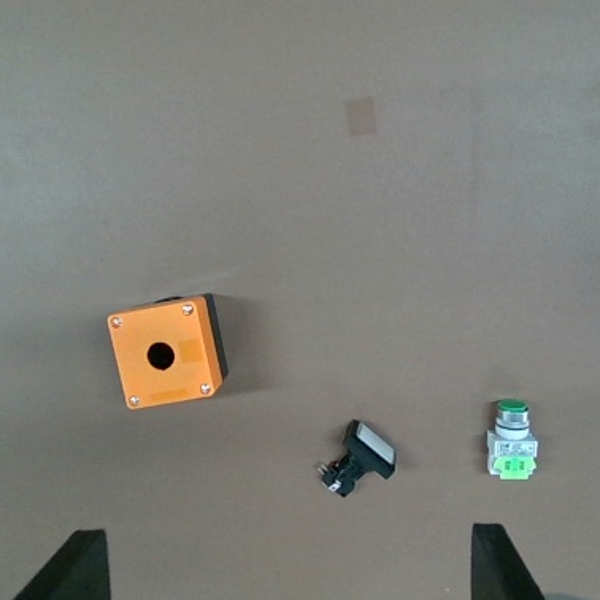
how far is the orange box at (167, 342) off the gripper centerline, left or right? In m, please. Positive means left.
+0.12
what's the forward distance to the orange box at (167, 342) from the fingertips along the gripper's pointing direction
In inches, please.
13
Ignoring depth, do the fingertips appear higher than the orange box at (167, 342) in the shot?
no
